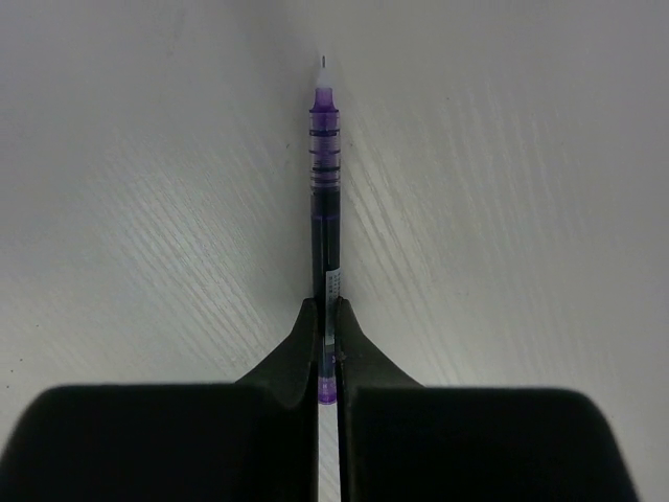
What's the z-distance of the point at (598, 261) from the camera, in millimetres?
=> 162 millimetres.
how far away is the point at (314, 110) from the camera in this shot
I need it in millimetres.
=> 122 millimetres.
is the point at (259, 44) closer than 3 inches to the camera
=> No.
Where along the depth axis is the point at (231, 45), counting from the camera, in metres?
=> 0.119 metres.
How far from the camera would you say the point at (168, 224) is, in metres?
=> 0.136 metres.
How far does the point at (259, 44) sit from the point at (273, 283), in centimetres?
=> 7.8 centimetres.
